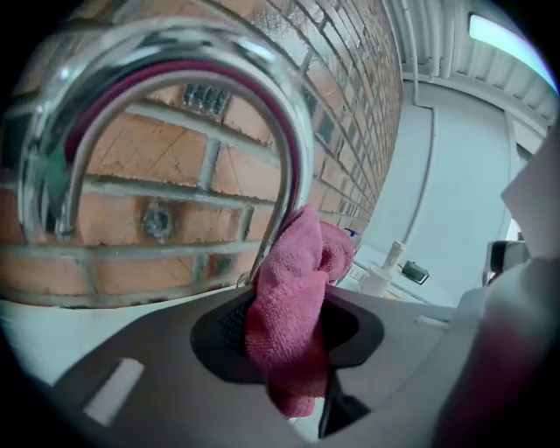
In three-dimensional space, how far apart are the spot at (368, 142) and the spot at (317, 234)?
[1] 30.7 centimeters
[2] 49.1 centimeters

[2] 49.1 centimeters

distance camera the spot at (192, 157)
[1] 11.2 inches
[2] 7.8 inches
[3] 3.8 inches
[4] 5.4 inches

[3] 3.8 inches

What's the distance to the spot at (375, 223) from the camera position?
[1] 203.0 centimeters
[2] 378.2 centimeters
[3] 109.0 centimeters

[3] 109.0 centimeters

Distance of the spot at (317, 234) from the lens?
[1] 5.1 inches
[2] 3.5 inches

[2] 3.5 inches

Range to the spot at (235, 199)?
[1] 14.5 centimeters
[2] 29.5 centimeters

[1] 14.5 centimeters

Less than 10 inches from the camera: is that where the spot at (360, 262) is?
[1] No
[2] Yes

[1] No

